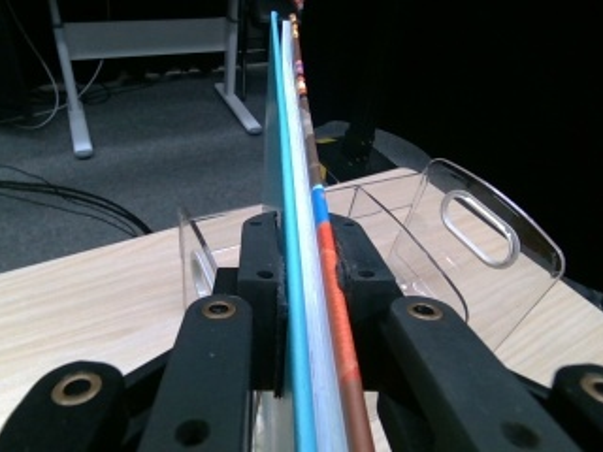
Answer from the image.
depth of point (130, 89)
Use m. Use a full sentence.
Relative to the camera, point (130, 89) sits at a depth of 2.108m.

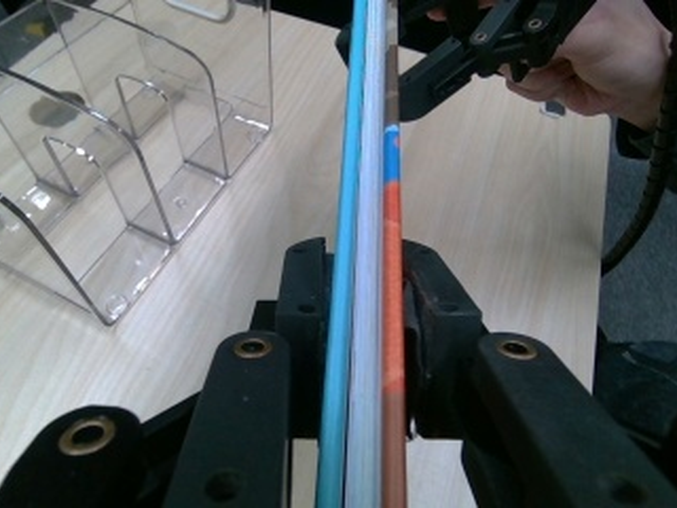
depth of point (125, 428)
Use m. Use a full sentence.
Relative to the camera, point (125, 428) sits at a depth of 0.058m.

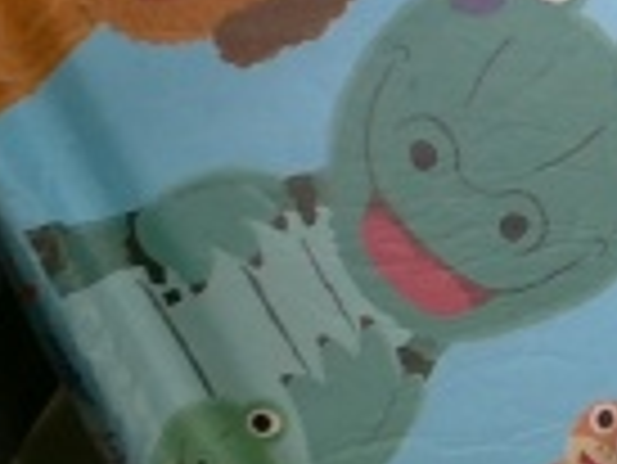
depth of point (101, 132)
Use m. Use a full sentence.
Relative to the camera, point (101, 132) sits at a depth of 0.075m.

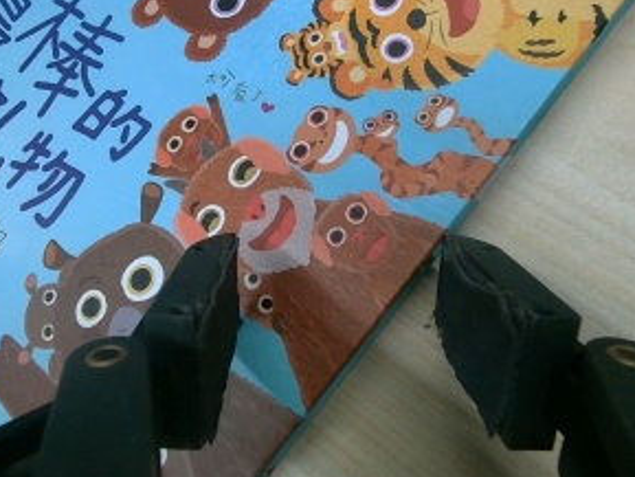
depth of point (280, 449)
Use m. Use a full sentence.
Relative to the camera, point (280, 449) sits at a depth of 0.092m.

